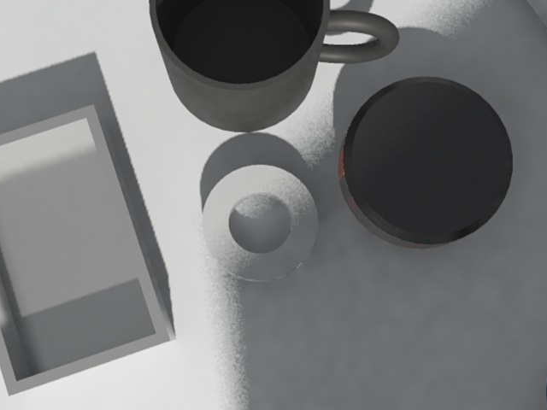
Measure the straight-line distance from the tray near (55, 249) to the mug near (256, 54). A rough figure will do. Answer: 15 centimetres
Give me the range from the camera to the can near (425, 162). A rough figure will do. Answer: 45 centimetres
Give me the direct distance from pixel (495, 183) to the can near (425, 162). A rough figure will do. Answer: 4 centimetres
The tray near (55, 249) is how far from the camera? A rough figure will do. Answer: 47 centimetres
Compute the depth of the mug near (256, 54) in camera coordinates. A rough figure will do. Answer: 48 centimetres
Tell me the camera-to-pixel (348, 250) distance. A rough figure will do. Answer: 48 centimetres
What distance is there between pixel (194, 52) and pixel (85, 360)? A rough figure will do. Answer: 17 centimetres
